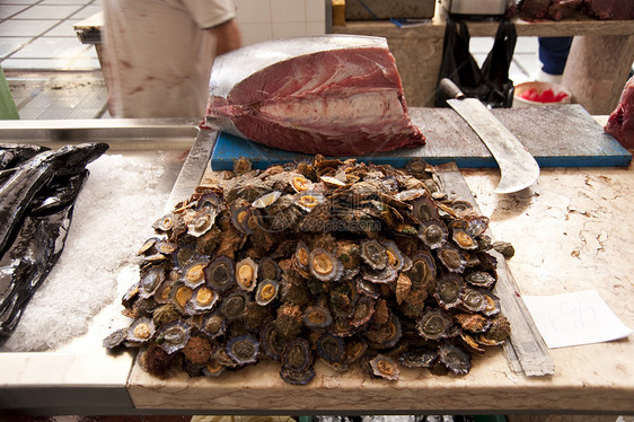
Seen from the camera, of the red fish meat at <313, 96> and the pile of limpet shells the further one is the red fish meat.
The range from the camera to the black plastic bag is 1.97 m.
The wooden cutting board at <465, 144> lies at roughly 1.26 m from the camera.
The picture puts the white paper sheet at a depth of 0.93 m.
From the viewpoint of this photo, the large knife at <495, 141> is 1.26 m away.
